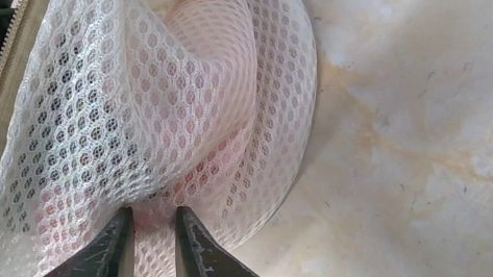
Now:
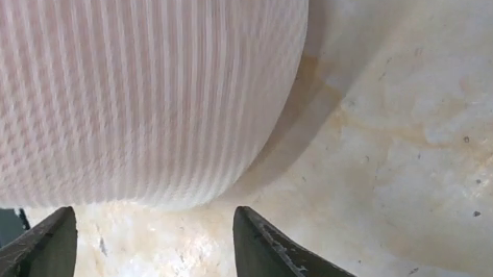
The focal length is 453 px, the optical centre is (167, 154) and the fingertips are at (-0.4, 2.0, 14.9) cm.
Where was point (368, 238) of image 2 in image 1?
out of view
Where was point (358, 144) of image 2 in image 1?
[391, 170]
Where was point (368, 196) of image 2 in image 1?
[402, 230]
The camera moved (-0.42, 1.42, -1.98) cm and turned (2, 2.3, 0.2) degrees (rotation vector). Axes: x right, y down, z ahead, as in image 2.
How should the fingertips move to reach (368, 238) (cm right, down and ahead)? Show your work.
Match in image 1: out of view, so can't triangulate
Depth ≈ 17.0 cm
Right of the camera = (x - centre x) * depth / focal length = (368 - 167) * 17.0 / 453 = 7.5 cm
Down from the camera = (y - centre y) * depth / focal length = (238 - 154) * 17.0 / 453 = 3.2 cm
Offset = (right, down, depth) - fingertips = (7.5, 3.2, 17.0) - (-0.4, 2.0, 14.9) = (7.9, 1.2, 2.1) cm
Is that point where the fingertips would close? no
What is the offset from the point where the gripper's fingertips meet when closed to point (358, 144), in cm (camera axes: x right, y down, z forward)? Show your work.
Match in image 1: (391, 170)
Lens distortion: small
Without the rotation = (391, 170) rotated by (-2, -2.3, -0.2) degrees = (369, 185)
Parallax in y = 185 - 144 = 41 px
Pixels from centre = 185 - 154 = 31 px
Depth = (focal length * move down - pixels from centre * move ahead) / parallax = (453 * 1.42 - 31 * (-1.98)) / 41 = (643.26 - (-61.38)) / 41 = 704.64 / 41 = 17.2 cm
Right of the camera = (x - centre x) * depth / focal length = (358 - 167) * 17.2 / 453 = 7.3 cm
Down from the camera = (y - centre y) * depth / focal length = (144 - 154) * 17.2 / 453 = -0.4 cm
Offset = (right, down, depth) - fingertips = (7.3, -0.4, 17.2) - (-0.4, 2.0, 14.9) = (7.7, -2.4, 2.3) cm
Is that point where the fingertips would close? no
